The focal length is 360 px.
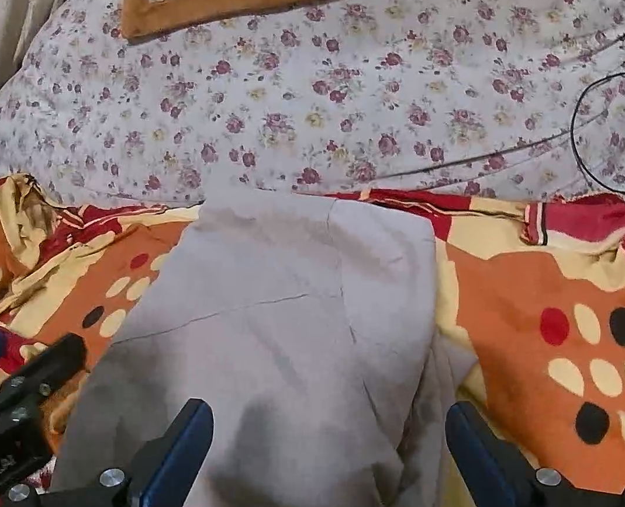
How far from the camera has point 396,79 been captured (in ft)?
1.494

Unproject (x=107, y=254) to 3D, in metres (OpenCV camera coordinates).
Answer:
(-0.288, -0.008, 0.447)

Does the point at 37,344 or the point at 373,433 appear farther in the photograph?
the point at 37,344

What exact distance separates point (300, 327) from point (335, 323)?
0.019 metres

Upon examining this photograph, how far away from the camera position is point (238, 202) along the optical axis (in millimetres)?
272

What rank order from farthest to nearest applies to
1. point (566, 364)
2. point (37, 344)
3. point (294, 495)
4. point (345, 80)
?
point (345, 80) > point (37, 344) > point (566, 364) > point (294, 495)

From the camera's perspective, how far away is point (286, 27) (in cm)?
46.8

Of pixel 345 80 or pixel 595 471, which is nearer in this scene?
pixel 595 471

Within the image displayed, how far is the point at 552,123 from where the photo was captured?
0.400 metres

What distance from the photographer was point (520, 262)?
11.91 inches

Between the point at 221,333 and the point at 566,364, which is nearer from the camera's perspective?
the point at 221,333

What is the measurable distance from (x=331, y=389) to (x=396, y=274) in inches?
3.30

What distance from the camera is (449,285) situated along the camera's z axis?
0.273m

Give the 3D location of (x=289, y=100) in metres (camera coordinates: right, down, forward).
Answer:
(-0.034, -0.220, 0.479)

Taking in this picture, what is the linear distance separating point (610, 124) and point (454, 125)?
0.843 feet

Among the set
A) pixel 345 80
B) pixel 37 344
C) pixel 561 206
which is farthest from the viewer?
pixel 345 80

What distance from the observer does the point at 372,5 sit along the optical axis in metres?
0.431

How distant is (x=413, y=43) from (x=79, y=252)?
0.571 meters

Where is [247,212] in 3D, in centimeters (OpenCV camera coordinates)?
(-4.8, -3.1, 26.4)

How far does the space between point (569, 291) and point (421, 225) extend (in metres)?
0.174

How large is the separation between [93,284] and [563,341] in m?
0.496

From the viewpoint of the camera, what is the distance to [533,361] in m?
0.212

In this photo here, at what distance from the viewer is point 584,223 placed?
34.4 centimetres
